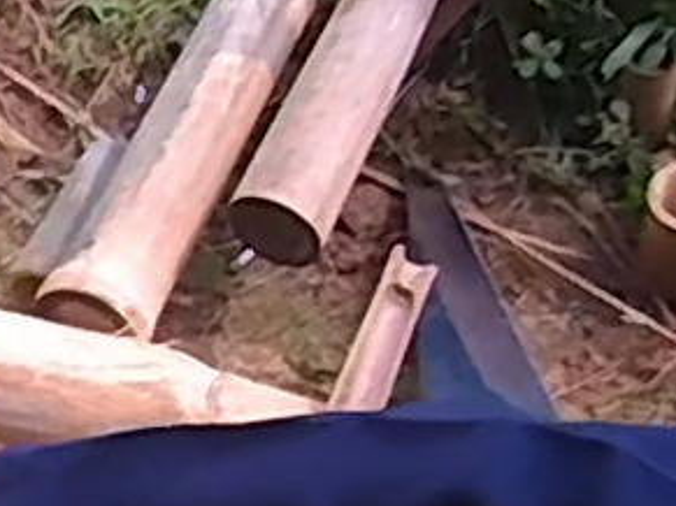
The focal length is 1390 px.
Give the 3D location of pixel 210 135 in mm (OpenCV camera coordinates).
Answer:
(-98, -89, 1046)

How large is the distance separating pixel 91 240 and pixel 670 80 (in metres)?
0.50

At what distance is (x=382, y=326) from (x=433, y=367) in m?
0.06

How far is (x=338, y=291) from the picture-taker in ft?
3.69

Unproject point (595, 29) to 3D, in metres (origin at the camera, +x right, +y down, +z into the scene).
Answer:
(0.220, -0.194, 1.211)

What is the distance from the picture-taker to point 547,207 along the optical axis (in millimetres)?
1185

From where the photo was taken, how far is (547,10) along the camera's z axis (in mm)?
1231

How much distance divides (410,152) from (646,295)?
0.25m

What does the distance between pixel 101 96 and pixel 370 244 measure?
311 millimetres

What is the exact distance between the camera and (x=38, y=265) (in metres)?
1.07

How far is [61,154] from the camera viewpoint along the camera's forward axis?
1.22 meters

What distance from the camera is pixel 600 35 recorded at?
120.7cm

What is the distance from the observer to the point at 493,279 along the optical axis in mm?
1132

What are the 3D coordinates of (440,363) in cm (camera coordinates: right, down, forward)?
(6.8, 7.5, 96.5)

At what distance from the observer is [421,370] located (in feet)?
3.16

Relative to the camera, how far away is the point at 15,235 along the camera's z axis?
3.776 ft
